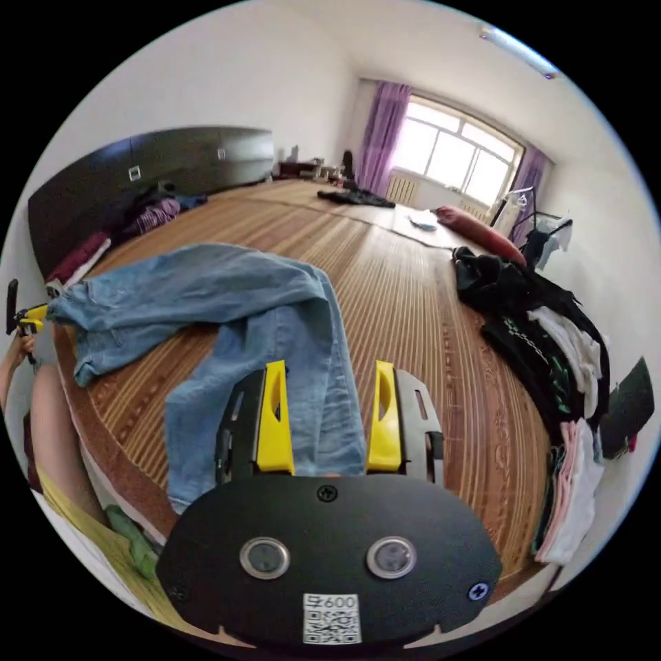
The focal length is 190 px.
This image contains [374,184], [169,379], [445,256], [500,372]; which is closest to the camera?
[169,379]

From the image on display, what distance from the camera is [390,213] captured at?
1.065 meters

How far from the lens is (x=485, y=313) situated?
0.458 m

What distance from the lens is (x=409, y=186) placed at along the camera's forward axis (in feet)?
9.761

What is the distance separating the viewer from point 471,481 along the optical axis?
0.625 feet

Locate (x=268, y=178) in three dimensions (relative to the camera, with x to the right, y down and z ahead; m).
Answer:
(-0.657, -1.678, 1.596)

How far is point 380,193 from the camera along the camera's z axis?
3.074 m

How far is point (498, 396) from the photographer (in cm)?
28.4

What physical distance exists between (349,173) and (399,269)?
3.972 meters

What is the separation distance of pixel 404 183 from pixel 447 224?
303.8 cm

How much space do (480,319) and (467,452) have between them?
0.372 metres

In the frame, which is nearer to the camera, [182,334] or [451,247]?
[182,334]

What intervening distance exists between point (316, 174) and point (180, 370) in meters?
2.412

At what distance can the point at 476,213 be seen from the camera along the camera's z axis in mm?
2731

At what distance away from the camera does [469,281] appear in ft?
1.599

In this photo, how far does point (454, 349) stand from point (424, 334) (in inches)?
2.99

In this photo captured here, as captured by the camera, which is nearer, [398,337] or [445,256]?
[398,337]

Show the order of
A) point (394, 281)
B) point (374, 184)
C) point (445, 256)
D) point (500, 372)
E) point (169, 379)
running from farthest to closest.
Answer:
1. point (374, 184)
2. point (445, 256)
3. point (394, 281)
4. point (500, 372)
5. point (169, 379)

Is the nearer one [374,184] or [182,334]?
[182,334]

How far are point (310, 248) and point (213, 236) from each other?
35.5 centimetres

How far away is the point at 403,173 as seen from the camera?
9.331 ft

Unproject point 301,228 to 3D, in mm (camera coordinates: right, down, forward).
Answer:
(-106, -409, 661)

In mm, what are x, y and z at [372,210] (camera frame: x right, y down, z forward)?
(264, -782, 1036)
